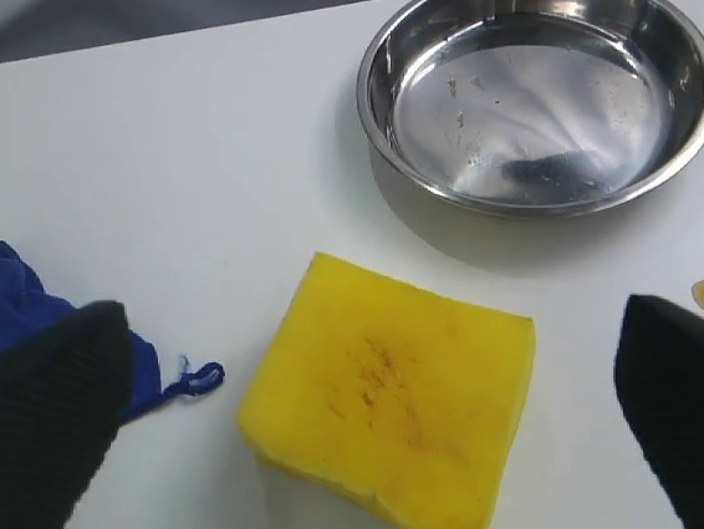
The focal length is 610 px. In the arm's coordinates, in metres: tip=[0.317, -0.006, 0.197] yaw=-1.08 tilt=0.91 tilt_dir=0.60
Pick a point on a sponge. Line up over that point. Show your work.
Sponge: at (386, 397)
Spot straight below the gripper: (423, 479)
Gap right in the picture: about -0.016 m
Gap up in the picture: about 0.036 m
Picture right, in the arm's axes = (cos(yaw), sin(yaw)) = (cos(-1.08), sin(-1.08)) = (0.471, -0.882)
Picture up, in the arm's axes = (-sin(yaw), cos(yaw)) = (0.882, 0.471)
Move = gap right * picture right + gap up * picture up = -0.016 * (0.471, -0.882) + 0.036 * (0.882, 0.471) = (0.024, 0.031) m
New position = tip + move = (0.317, -0.006) + (0.024, 0.031) = (0.341, 0.025) m
Distance to move = sqrt(0.024^2 + 0.031^2) = 0.039 m
Already lined up (within 0.02 m)? 0.039 >= 0.02, so no
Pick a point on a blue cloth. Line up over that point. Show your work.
Blue cloth: at (13, 305)
Spot straight below the gripper: (423, 479)
Gap right in the picture: about -0.253 m
Gap up in the picture: about 0.108 m
Picture right, in the arm's axes = (cos(yaw), sin(yaw)) = (cos(-1.08), sin(-1.08)) = (0.471, -0.882)
Picture up, in the arm's axes = (-sin(yaw), cos(yaw)) = (0.882, 0.471)
Move = gap right * picture right + gap up * picture up = -0.253 * (0.471, -0.882) + 0.108 * (0.882, 0.471) = (-0.024, 0.274) m
New position = tip + move = (0.317, -0.006) + (-0.024, 0.274) = (0.293, 0.268) m
Distance to move = sqrt((-0.024)^2 + 0.274^2) = 0.275 m
Already lined up (within 0.02 m)? 0.275 >= 0.02, so no
